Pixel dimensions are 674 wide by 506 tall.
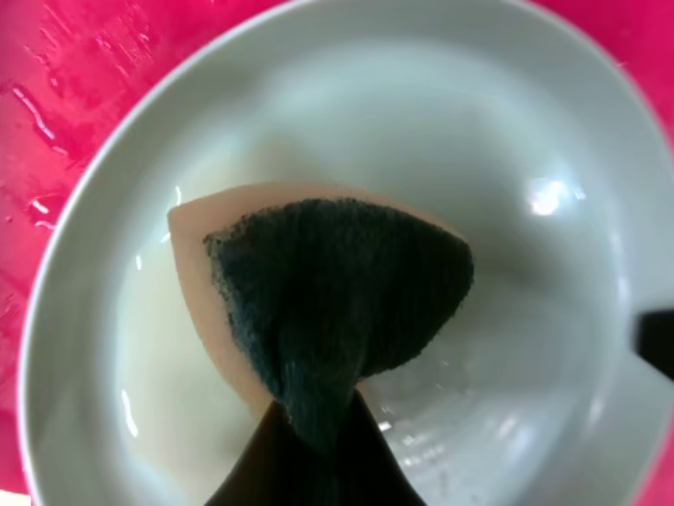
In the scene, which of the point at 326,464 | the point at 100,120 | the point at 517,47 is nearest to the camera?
the point at 326,464

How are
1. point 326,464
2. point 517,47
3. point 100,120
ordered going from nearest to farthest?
1. point 326,464
2. point 100,120
3. point 517,47

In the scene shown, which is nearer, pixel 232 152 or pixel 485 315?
pixel 232 152

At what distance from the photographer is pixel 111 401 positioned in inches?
4.38

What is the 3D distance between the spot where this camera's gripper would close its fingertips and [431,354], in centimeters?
5.8

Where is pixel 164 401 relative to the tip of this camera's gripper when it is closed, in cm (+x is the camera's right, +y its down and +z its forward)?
(-4.0, 0.5, 2.1)

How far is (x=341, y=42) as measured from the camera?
0.388 ft

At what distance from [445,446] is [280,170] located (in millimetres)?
103

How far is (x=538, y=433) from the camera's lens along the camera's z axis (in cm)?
15.9

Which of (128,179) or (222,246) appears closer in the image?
(222,246)

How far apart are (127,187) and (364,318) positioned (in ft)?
0.212

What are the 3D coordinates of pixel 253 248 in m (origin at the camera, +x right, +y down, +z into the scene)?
(-0.015, -0.001, 0.082)

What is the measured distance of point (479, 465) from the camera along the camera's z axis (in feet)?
0.509

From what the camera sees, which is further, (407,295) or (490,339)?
(490,339)

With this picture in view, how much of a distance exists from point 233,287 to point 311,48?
0.069 m

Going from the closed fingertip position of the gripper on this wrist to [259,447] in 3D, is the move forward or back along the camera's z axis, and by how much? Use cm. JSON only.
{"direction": "back", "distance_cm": 2.6}

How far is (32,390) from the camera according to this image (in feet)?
0.336

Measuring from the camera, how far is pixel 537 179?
0.470 ft

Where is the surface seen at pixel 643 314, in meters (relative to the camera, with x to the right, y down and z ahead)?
(0.103, 0.021, 0.156)

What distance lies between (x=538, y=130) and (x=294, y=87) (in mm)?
76

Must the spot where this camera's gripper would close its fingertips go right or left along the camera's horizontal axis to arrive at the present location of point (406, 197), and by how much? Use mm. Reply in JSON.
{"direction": "right", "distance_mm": 24}

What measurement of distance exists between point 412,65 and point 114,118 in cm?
7.8

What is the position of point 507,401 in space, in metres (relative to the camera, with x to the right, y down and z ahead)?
(0.057, 0.050, 0.154)

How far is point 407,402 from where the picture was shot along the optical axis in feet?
0.465

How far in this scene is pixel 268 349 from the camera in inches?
3.29

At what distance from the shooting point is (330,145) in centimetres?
12.2

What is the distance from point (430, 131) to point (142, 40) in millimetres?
78
